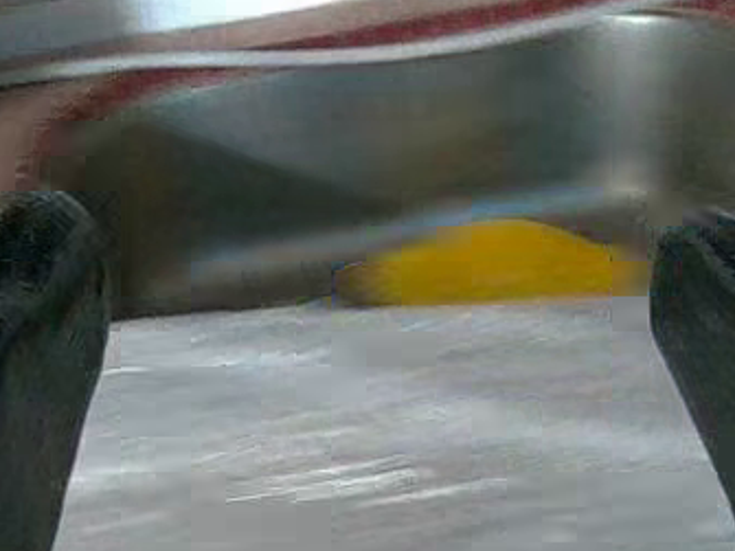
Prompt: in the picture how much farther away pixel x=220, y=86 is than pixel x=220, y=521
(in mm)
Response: About 341 mm.

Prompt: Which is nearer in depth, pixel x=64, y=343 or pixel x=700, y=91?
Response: Pixel x=64, y=343.

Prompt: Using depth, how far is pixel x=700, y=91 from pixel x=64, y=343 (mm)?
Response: About 501 mm.

